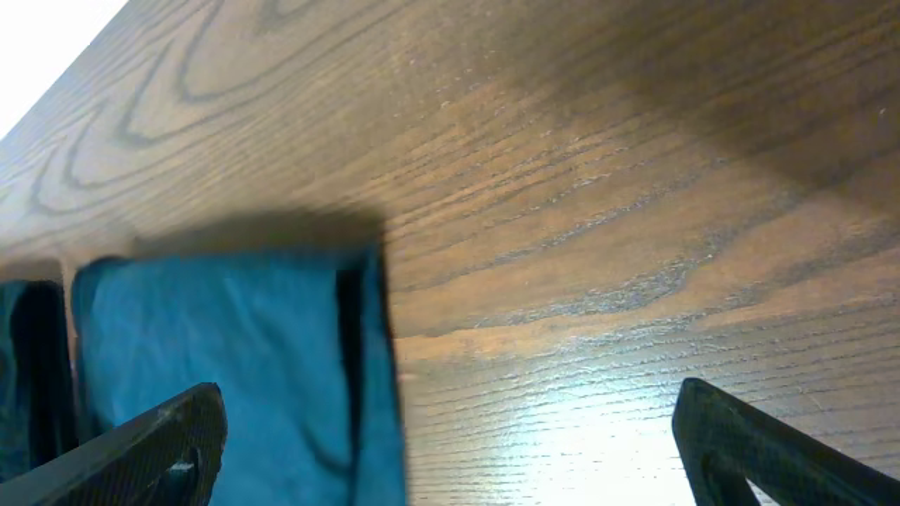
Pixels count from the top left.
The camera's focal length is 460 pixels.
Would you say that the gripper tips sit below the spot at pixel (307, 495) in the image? no
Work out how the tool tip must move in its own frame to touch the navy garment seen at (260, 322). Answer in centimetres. left by 11.7 centimetres, down by 8.8 centimetres, forward by 16.8 centimetres
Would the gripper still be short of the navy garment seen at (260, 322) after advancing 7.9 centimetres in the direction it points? yes
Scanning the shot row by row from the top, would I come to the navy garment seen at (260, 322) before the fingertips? yes
